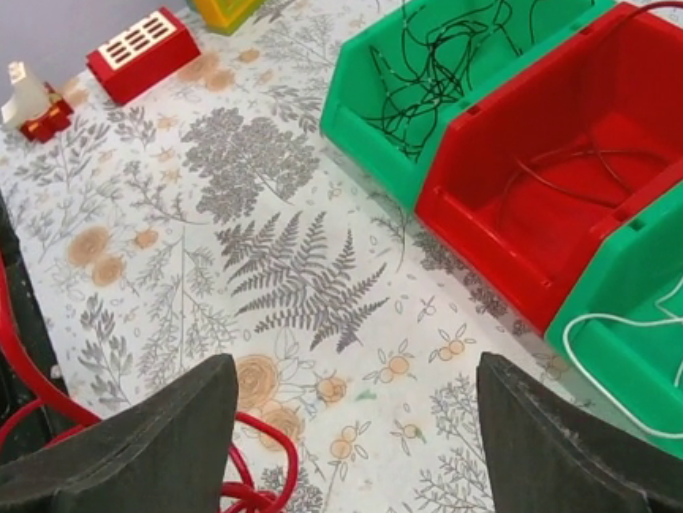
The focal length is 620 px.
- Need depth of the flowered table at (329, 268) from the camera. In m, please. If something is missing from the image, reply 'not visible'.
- About 0.436 metres from the camera.
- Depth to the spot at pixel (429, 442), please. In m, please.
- It's about 0.342 metres away.
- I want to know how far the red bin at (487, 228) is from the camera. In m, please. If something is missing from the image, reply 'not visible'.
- About 0.358 metres from the camera.
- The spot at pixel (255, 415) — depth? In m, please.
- 0.385 metres.
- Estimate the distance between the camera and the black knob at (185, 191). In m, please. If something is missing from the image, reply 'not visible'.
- not visible
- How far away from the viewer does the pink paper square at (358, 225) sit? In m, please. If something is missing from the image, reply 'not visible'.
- not visible
